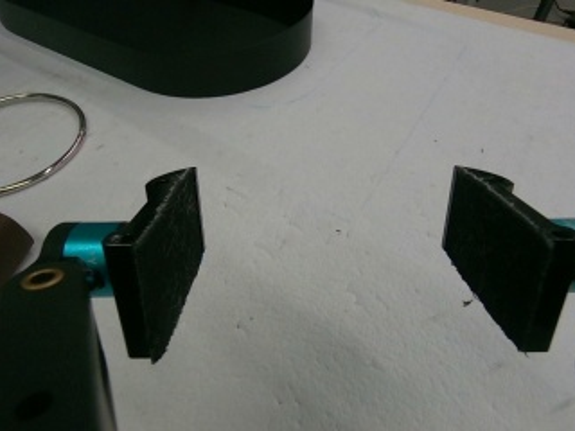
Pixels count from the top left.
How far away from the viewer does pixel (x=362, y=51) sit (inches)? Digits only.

11.4

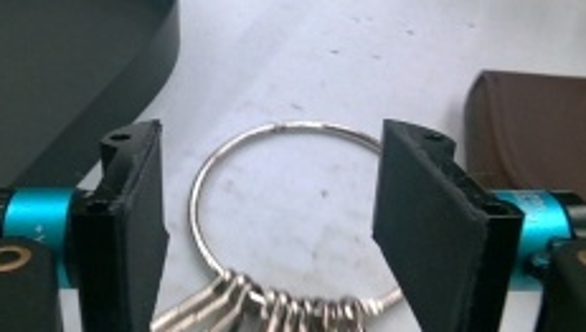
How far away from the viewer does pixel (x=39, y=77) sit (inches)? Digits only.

8.9

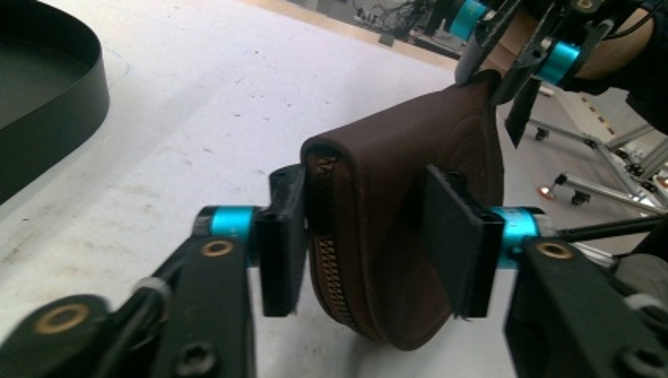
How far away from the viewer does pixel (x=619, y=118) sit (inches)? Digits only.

86.4

